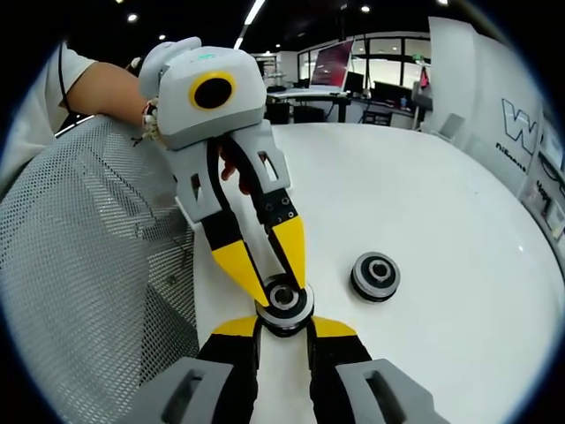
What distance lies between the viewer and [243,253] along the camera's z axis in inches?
4.40

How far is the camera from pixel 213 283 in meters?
0.15

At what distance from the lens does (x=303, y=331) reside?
119 millimetres

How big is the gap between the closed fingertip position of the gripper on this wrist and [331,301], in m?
0.04

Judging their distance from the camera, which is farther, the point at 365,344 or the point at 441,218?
the point at 441,218

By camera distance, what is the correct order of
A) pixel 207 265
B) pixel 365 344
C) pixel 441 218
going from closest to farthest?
1. pixel 365 344
2. pixel 207 265
3. pixel 441 218

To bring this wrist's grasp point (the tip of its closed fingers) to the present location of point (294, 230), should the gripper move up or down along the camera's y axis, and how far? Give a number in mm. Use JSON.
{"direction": "up", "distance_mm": 59}

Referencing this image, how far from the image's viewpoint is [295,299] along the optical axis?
4.71 inches

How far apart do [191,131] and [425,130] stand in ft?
8.36

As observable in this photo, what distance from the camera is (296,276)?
4.74 inches

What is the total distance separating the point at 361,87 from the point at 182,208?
3040 mm

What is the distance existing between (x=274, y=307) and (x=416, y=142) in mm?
708

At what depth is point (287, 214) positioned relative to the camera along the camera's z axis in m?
0.12

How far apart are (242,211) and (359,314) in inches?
6.60

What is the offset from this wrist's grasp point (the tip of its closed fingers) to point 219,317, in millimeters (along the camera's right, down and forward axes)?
(-55, 10, 1)

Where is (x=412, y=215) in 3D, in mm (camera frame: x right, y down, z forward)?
(174, -14, 211)

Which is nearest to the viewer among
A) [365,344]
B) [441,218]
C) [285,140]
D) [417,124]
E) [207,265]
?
[365,344]

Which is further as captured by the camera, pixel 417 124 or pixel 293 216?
pixel 417 124

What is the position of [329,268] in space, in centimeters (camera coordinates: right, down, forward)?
(4.0, 3.9, 15.9)

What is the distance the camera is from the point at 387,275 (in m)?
0.13

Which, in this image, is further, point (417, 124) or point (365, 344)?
point (417, 124)

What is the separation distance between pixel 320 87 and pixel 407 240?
0.76m

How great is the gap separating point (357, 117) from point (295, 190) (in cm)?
208.7

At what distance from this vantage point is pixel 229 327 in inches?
3.42

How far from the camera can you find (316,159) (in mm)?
325

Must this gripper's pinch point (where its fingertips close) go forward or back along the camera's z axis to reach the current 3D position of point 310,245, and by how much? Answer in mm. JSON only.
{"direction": "forward", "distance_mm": 54}

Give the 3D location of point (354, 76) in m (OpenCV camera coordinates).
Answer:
(1.001, -2.137, 1.906)
